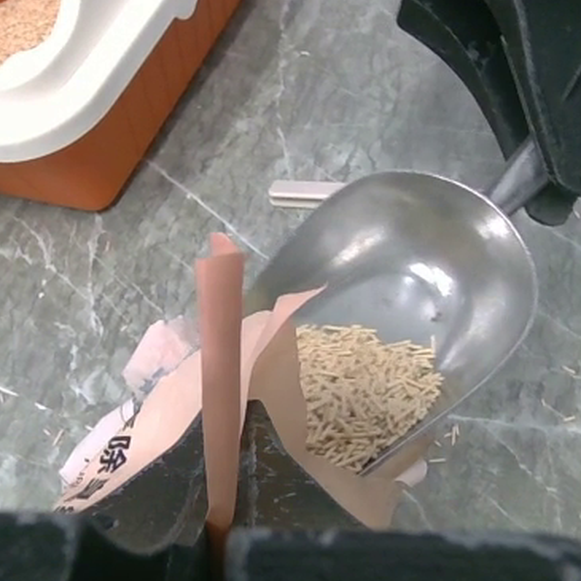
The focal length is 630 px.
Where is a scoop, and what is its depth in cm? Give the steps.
Position in the image: (421, 258)
Edge pixels: (357, 181), (495, 372)
Size in pixels = sqrt((495 - 357)^2 + (372 - 181)^2) = 236 px
Physical size ≈ 8.1 cm
Distance = focal length * physical size / size in pixels = 630 * 8.1 / 236 = 21.6 cm
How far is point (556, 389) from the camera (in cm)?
33.0
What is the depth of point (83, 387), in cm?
38.7
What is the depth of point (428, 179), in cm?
21.3
